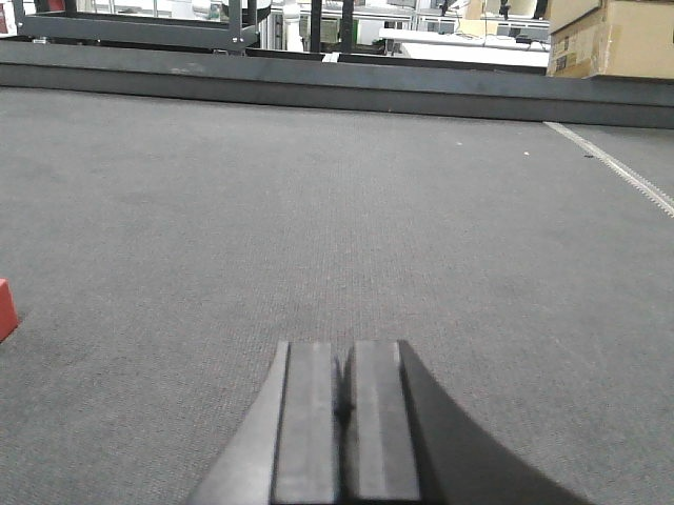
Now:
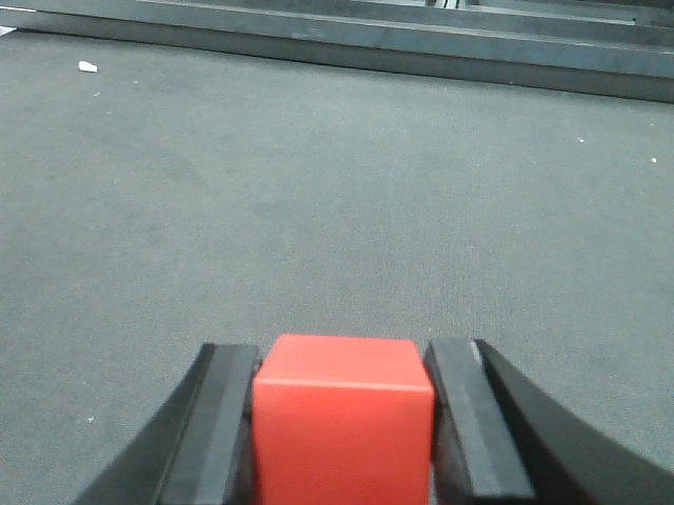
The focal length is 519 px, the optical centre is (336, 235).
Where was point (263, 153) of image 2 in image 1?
[137, 158]
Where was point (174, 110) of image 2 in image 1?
[34, 130]
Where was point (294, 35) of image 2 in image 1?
[173, 71]
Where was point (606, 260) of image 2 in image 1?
[498, 218]
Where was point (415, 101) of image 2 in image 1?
[300, 122]
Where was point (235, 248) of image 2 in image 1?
[97, 228]
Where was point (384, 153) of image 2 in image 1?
[271, 155]
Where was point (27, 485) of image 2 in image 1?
out of view
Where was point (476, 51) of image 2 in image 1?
[354, 80]
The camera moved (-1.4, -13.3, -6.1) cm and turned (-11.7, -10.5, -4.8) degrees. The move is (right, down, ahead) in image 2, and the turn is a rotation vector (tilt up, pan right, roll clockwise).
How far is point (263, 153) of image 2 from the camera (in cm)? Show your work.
In image 1: (137, 158)
Lens distortion: small
Without the rotation = (137, 158) rotated by (11.7, 10.5, 4.8) degrees = (244, 39)
Shift in y = 39 - 153 = -114 px
Pixels from centre = 39 - 235 = -196 px
Depth = (focal length × move down - pixels from centre × move ahead) / shift = (519 × (-13.3) - (-196) × (-6.1)) / (-114) = (-6902.7 - 1195.6) / (-114) = -8098.3 / (-114) = 71.0 cm
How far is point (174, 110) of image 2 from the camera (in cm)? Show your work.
In image 1: (34, 130)
Lens distortion: small
Without the rotation = (34, 130) rotated by (11.7, 10.5, 4.8) degrees = (149, 6)
Shift in y = 6 - 110 = -104 px
Pixels from centre = 6 - 235 = -229 px
Depth = (focal length × move down - pixels from centre × move ahead) / shift = (519 × (-13.3) - (-229) × (-6.1)) / (-104) = (-6902.7 - 1396.9) / (-104) = -8299.6 / (-104) = 79.8 cm
